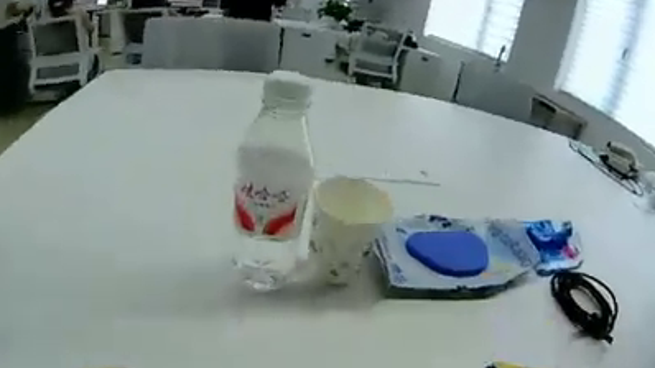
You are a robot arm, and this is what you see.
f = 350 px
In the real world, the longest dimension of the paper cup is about 94 mm.
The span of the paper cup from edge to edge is 52 mm.
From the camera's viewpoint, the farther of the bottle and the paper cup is the paper cup.
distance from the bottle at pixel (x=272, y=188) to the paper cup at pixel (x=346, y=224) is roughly 72 mm
